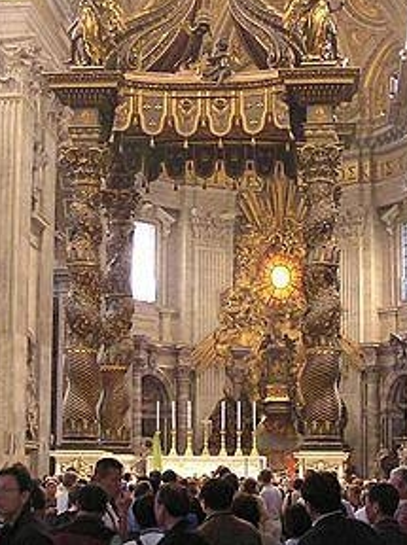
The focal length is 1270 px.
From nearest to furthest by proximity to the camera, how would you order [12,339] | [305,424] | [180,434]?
[305,424] < [12,339] < [180,434]

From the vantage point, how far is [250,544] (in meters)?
6.02

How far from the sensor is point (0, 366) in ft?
61.8

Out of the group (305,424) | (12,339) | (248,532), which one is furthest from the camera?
(12,339)

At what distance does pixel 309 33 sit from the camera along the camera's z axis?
47.1 feet

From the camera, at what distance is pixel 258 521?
6.85 m

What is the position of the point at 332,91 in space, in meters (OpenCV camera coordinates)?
(1.42, -1.99, 14.02)

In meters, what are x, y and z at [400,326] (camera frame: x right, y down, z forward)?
(4.66, 1.28, 30.06)

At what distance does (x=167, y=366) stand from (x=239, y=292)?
2.50 m

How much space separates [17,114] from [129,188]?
4815 millimetres

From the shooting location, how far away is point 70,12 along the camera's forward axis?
74.3 ft

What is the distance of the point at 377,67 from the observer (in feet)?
101

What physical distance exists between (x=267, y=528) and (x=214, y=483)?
225cm

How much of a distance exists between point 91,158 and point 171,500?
9.19m

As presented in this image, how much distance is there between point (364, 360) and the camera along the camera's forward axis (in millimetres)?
30320

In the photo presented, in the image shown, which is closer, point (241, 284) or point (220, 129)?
point (220, 129)

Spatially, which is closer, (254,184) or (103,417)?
(103,417)

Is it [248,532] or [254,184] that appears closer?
[248,532]

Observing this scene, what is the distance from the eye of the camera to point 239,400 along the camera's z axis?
29.3m

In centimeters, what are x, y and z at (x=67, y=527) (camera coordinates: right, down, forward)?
(-60, 112, 563)

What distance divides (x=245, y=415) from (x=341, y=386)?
8.76 feet

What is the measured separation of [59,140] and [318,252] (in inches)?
381

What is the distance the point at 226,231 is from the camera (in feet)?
106
